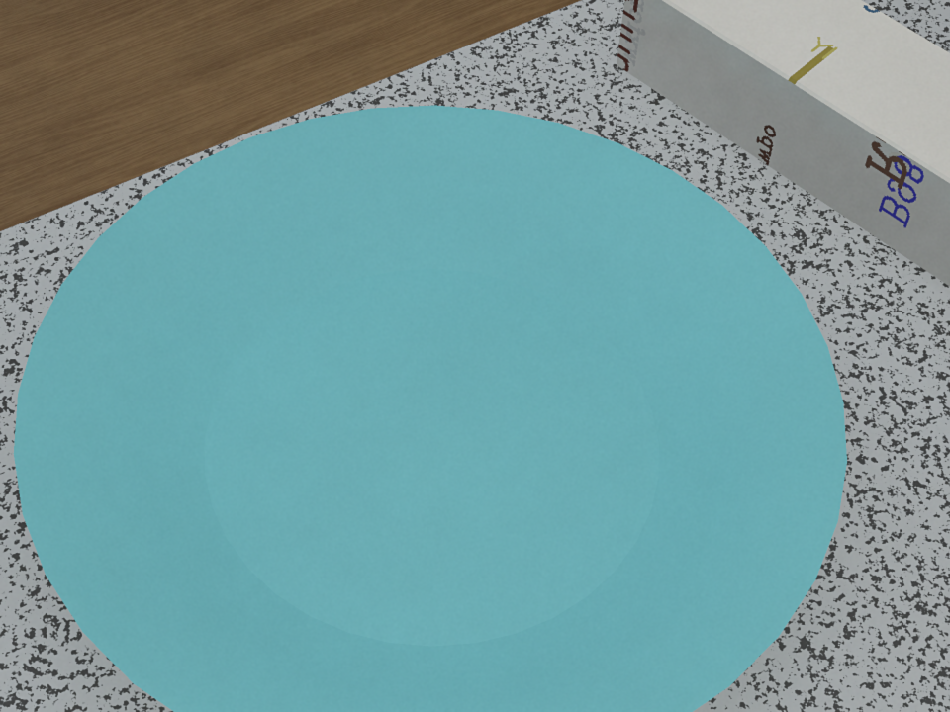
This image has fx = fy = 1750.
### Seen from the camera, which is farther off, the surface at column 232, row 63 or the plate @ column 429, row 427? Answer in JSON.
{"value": "surface at column 232, row 63"}

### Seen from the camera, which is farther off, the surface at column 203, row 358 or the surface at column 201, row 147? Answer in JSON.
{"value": "surface at column 201, row 147"}

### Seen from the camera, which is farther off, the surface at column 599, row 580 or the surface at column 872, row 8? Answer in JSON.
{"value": "surface at column 872, row 8"}

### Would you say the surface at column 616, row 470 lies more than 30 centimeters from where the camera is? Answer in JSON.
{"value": true}

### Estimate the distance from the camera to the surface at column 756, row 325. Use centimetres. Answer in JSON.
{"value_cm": 45.4}

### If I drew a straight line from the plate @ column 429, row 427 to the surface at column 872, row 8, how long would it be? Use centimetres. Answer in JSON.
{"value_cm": 18.1}

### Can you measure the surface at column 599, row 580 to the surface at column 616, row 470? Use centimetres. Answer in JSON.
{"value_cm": 3.3}

